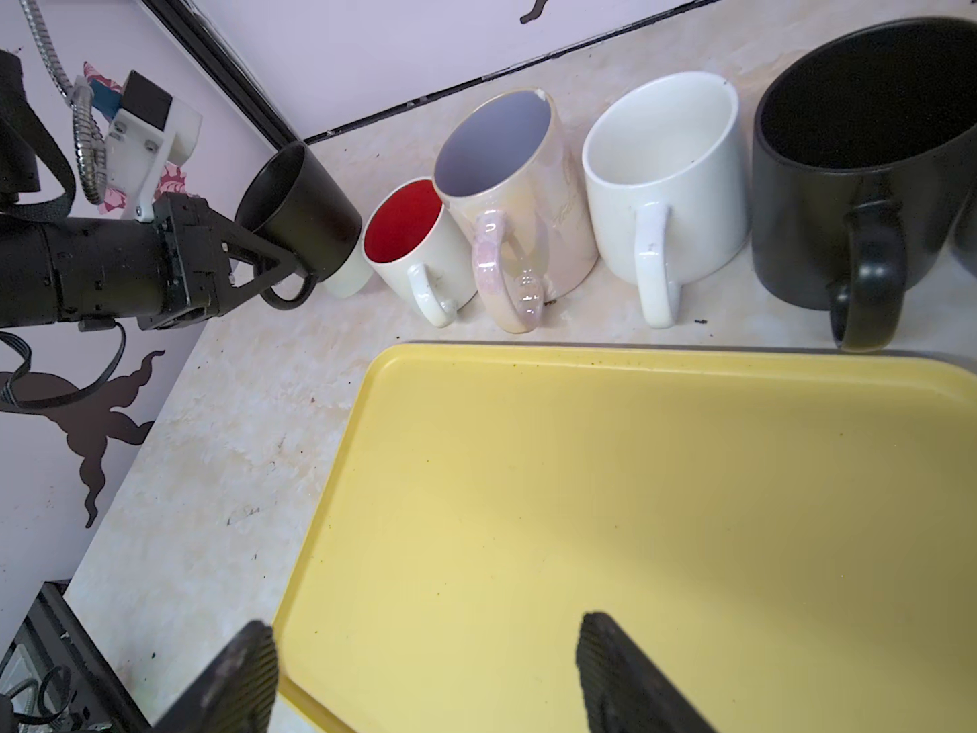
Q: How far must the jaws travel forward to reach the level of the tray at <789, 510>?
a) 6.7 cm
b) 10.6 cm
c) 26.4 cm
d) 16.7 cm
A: b)
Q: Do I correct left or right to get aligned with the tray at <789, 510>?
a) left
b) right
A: b)
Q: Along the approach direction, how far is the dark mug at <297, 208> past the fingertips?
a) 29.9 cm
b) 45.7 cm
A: a)
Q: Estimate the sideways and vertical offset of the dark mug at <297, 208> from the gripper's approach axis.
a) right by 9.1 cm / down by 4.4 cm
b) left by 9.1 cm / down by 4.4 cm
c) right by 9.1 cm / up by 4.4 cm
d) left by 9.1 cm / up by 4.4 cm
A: d)
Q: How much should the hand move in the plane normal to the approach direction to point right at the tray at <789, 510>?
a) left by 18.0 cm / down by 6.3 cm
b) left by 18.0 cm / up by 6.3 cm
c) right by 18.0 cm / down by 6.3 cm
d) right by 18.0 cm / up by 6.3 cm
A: c)
